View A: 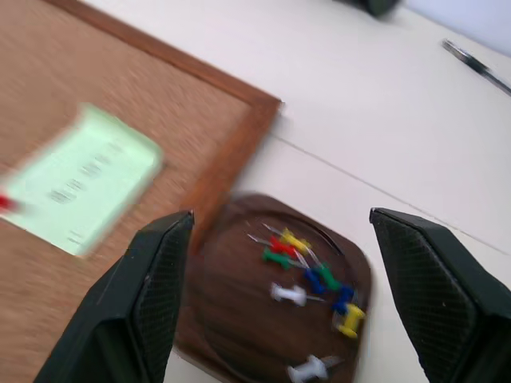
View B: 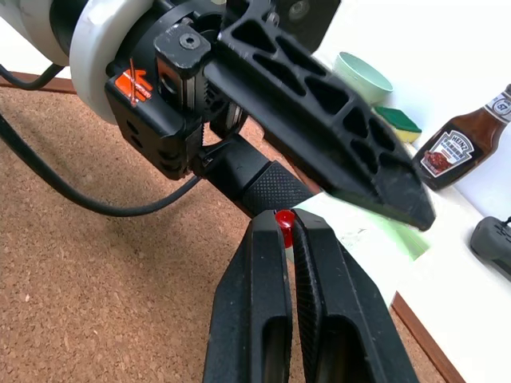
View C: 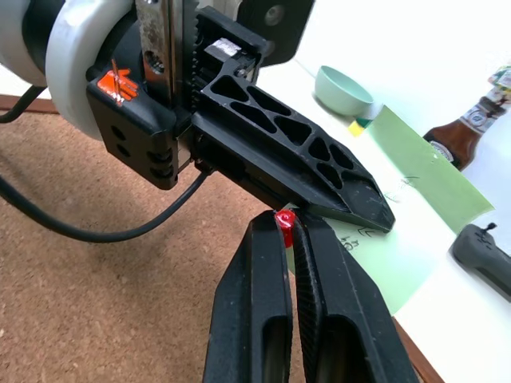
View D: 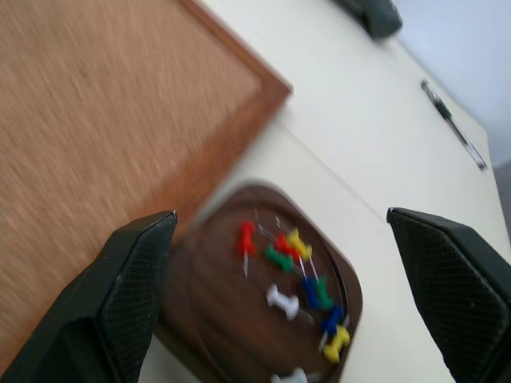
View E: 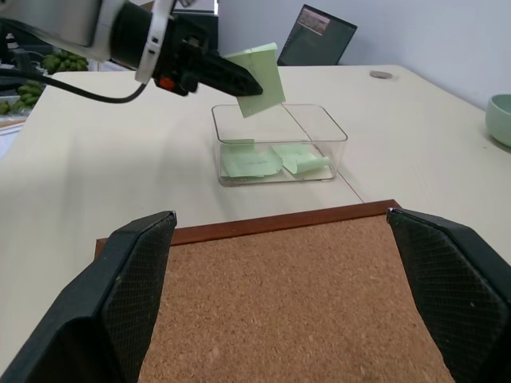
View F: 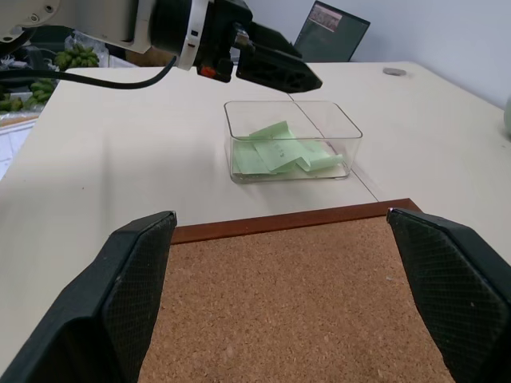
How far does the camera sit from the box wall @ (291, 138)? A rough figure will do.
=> Roughly 15 inches.
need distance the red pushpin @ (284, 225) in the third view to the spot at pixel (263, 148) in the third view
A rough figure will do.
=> Looks like 1 inch.
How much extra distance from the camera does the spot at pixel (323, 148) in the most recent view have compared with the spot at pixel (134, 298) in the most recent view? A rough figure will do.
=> The spot at pixel (323, 148) in the most recent view is 13 inches farther back.
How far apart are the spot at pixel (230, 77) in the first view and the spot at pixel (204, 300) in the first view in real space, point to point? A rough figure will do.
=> The distance is about 6 inches.
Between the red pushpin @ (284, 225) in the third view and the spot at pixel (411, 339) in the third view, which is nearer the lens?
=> Looks like the red pushpin @ (284, 225) in the third view.
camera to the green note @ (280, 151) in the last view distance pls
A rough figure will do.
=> Estimated at 15 inches.
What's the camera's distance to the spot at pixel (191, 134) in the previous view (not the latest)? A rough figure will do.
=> It's roughly 18 inches from the lens.
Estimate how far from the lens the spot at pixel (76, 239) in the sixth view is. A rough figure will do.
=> Depth: 11 inches.
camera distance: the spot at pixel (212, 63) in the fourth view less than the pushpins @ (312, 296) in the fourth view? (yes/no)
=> no
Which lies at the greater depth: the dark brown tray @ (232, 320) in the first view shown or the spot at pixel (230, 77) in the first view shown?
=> That would be the spot at pixel (230, 77) in the first view shown.
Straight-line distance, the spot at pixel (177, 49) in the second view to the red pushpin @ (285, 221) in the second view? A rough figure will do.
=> Just about 2 inches.
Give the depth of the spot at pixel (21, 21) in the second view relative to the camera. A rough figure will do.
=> The spot at pixel (21, 21) in the second view sits about 5 inches away.
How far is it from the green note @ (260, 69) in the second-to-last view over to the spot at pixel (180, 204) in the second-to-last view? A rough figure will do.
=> Best guess: 6 inches.
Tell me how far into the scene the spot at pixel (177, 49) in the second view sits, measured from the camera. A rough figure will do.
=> It's roughly 3 inches from the lens.
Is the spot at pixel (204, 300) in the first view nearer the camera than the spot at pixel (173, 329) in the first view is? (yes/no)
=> no
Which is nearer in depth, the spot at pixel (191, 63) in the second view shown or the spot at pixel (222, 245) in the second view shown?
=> The spot at pixel (191, 63) in the second view shown, by the look of it.
